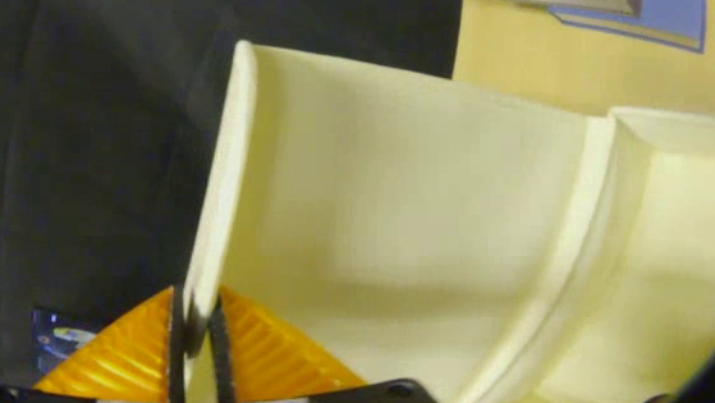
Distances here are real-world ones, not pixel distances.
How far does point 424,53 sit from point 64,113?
0.684 metres

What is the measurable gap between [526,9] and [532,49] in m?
0.061

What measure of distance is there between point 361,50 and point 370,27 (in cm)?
5.3

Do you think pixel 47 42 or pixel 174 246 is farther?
pixel 174 246

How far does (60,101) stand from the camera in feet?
1.622

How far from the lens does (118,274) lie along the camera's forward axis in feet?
2.185

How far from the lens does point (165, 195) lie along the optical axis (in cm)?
65.2

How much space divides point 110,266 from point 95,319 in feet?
0.473

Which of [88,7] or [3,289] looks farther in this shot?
[3,289]

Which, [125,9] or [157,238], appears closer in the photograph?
[125,9]

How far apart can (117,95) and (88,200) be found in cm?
21.4

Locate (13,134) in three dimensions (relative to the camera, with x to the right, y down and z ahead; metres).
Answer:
(-0.527, -0.096, 0.471)

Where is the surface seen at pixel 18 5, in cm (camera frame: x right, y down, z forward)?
(-49.6, -32.7, 39.3)

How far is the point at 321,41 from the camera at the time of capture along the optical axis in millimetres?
668

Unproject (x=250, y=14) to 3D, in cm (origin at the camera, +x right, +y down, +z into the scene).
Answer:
(-16.1, -34.5, 58.6)

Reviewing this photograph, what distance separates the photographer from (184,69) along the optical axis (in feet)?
1.891

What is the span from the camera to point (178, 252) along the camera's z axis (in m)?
0.711

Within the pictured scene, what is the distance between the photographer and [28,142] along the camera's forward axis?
19.30 inches

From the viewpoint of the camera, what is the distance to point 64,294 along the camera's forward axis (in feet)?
2.045

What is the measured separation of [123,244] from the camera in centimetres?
64.9

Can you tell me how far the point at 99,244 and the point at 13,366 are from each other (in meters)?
0.456
